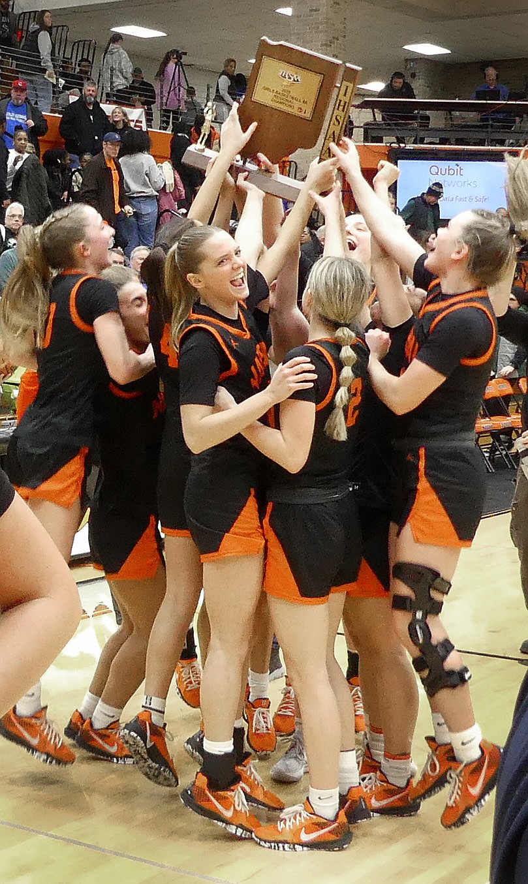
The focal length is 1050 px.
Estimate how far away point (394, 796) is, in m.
3.148
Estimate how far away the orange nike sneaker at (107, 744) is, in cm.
352.9
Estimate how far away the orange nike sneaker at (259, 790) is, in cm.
311.1
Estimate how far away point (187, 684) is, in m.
3.934
